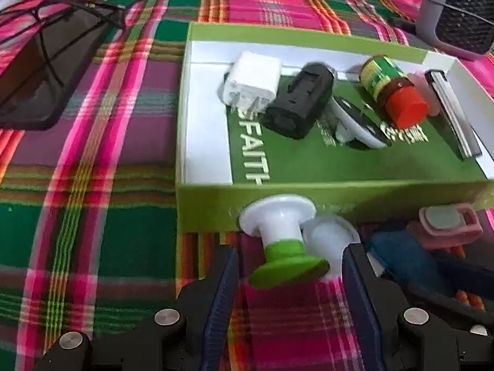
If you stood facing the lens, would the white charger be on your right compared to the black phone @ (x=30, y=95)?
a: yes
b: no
b
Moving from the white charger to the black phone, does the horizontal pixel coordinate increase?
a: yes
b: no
b
